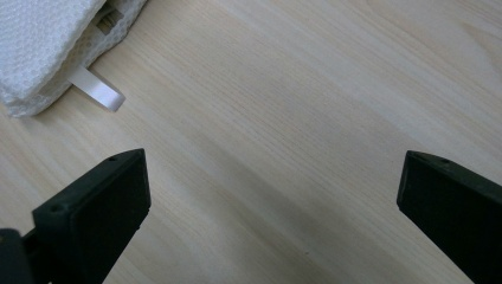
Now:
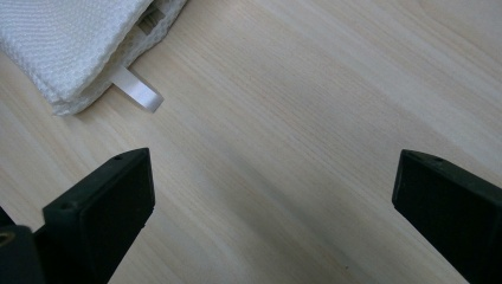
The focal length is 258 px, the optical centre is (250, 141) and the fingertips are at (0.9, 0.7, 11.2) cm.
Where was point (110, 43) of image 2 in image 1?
[67, 40]
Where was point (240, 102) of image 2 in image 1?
[201, 98]
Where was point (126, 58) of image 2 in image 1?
[85, 58]
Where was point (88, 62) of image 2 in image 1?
[44, 60]
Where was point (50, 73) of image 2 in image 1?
[2, 73]
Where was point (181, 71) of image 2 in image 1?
[142, 70]
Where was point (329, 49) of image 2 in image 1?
[285, 44]
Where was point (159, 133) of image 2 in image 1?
[121, 132]
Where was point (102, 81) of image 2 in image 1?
[61, 81]
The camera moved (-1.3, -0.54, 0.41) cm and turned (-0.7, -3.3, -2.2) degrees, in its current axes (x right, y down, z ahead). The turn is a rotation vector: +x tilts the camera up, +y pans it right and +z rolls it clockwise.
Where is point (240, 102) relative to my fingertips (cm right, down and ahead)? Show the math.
Match in image 1: (201, 98)
Lens distortion: small
Without the rotation = (201, 98) rotated by (0.7, 3.3, 2.2) degrees = (218, 94)
Disparity in x = 218 - 240 = -22 px
Pixels from centre = 218 - 250 = -32 px
Depth = (focal length · move right - pixels from centre · move ahead) / disparity = (258 · (-1.3) - (-32) · 0.41) / (-22) = (-335.4 - (-13.12)) / (-22) = -322.28 / (-22) = 14.6 cm
Right of the camera = (x - centre x) · depth / focal length = (240 - 250) · 14.6 / 258 = -0.6 cm
Down from the camera = (y - centre y) · depth / focal length = (102 - 141) · 14.6 / 258 = -2.2 cm
Offset = (right, down, depth) - fingertips = (-0.6, -2.2, 14.6) - (0.9, 0.7, 11.2) = (-1.5, -2.9, 3.4) cm
Between the fingers? no
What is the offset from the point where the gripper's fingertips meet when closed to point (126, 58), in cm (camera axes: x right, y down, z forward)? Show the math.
Match in image 1: (85, 58)
Lens distortion: small
Without the rotation = (85, 58) rotated by (0.7, 3.3, 2.2) degrees = (108, 52)
Disparity in x = 108 - 126 = -18 px
Pixels from centre = 108 - 250 = -142 px
Depth = (focal length · move right - pixels from centre · move ahead) / disparity = (258 · (-1.3) - (-142) · 0.41) / (-18) = (-335.4 - (-58.22)) / (-18) = -277.18 / (-18) = 15.4 cm
Right of the camera = (x - centre x) · depth / focal length = (126 - 250) · 15.4 / 258 = -7.4 cm
Down from the camera = (y - centre y) · depth / focal length = (58 - 141) · 15.4 / 258 = -5.0 cm
Offset = (right, down, depth) - fingertips = (-7.4, -5.0, 15.4) - (0.9, 0.7, 11.2) = (-8.3, -5.7, 4.2) cm
Between the fingers? no
